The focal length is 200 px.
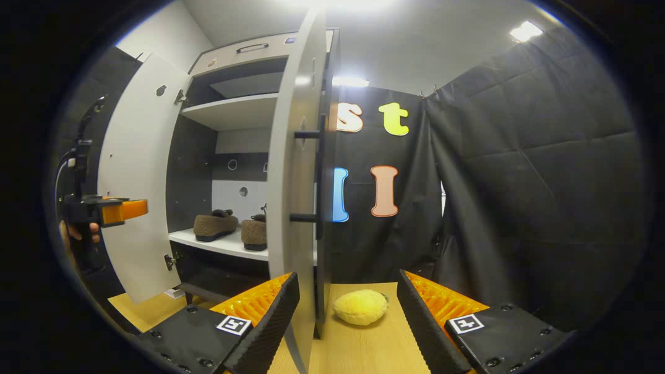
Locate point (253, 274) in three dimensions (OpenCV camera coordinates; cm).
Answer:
(-30.5, 37.0, 63.6)

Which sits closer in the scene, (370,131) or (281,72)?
(281,72)

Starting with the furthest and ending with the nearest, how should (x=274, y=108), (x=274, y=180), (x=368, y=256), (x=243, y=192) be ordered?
(x=368, y=256)
(x=243, y=192)
(x=274, y=108)
(x=274, y=180)

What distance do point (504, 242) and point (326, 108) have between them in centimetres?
81.5

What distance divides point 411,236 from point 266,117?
100.9 cm

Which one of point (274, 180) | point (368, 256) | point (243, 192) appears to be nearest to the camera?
point (274, 180)

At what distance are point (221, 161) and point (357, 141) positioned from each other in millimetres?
719

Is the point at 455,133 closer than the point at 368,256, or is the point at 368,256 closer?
the point at 455,133

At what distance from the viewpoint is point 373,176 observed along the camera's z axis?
107.6 cm

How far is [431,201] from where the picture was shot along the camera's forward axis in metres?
1.027

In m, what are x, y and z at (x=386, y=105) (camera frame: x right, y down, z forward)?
(0.331, -0.591, 1.125)

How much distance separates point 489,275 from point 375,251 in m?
0.651

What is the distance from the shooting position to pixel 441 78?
1.077 m

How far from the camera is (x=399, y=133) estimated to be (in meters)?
1.111

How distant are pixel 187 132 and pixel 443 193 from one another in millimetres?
1264

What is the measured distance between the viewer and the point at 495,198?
0.597 meters

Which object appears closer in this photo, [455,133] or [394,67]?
[455,133]

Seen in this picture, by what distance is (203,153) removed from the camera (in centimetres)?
64.8

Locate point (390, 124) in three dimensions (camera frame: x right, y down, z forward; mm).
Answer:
(347, -434, 1112)

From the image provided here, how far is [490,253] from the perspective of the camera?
1.913 feet

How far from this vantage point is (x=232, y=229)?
61.1 centimetres

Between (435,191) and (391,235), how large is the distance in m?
0.386

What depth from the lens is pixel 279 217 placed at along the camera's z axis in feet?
0.559
